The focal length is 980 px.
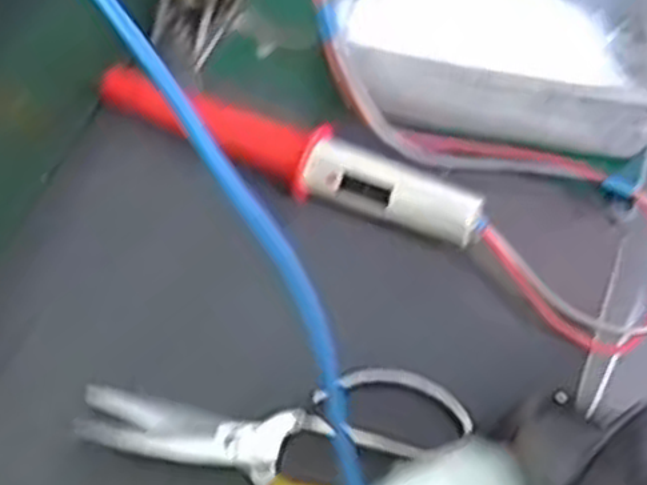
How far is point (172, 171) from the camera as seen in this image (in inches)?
23.42

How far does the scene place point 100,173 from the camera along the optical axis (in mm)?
602

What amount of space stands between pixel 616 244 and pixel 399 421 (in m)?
0.193

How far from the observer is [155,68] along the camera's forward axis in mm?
217

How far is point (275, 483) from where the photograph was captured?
49.6 centimetres

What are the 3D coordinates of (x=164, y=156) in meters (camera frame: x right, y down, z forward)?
(-0.095, -0.050, 0.604)

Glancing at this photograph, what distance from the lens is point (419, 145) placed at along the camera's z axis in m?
0.644

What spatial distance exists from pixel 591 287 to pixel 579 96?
4.67 inches

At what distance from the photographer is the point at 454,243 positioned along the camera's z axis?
0.576 meters

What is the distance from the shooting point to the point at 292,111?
26.77 inches

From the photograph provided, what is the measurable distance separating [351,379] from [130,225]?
159 millimetres

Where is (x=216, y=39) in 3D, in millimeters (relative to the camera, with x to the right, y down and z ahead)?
(-71, -136, 682)

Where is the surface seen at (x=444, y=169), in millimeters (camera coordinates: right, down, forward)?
(79, -45, 635)

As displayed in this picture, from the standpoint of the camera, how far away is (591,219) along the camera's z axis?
0.622 m

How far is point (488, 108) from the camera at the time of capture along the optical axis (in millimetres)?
628

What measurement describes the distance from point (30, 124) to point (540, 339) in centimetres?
34.8
